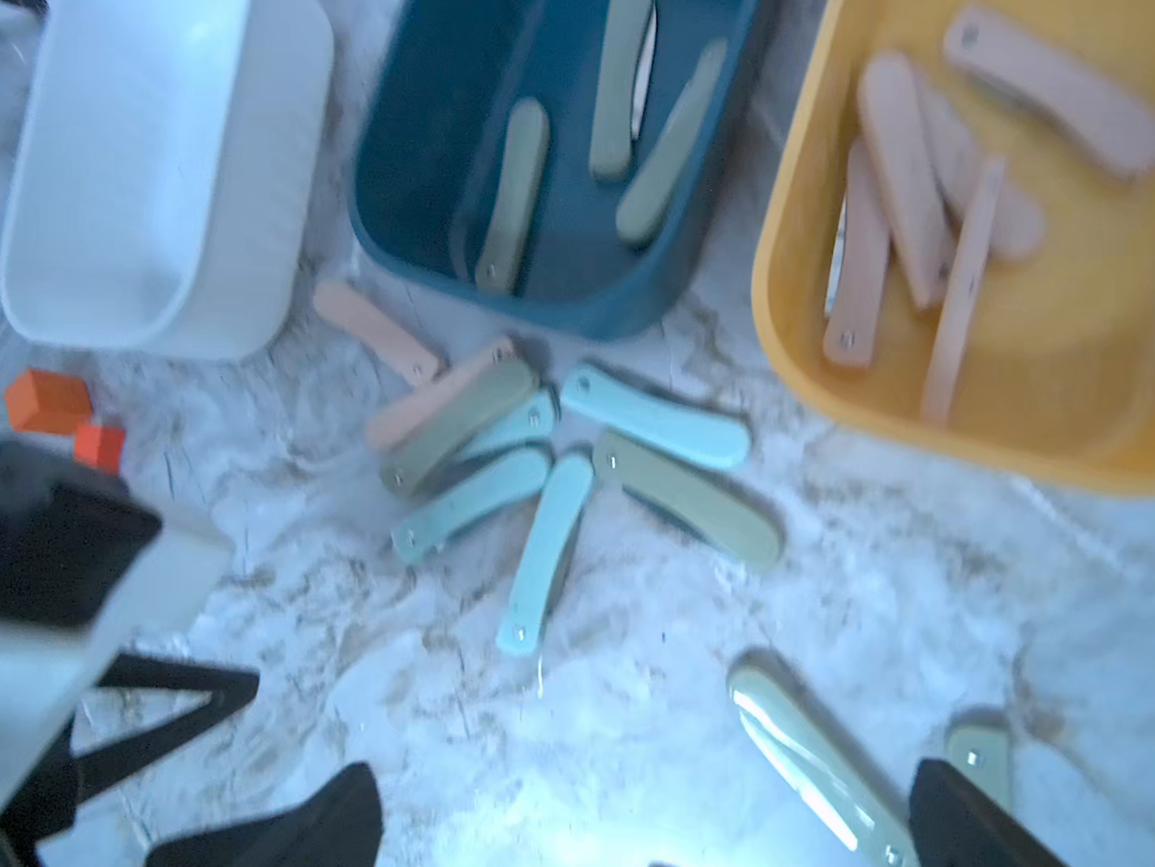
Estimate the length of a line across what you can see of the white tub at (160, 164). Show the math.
Real size ≈ 16.9 cm
Edge pixels: (17, 145), (311, 190)
Size in the image = √((311 − 17)² + (190 − 145)²) = 297 px
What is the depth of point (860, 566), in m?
0.235
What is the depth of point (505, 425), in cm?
27.7
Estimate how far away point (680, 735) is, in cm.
24.9
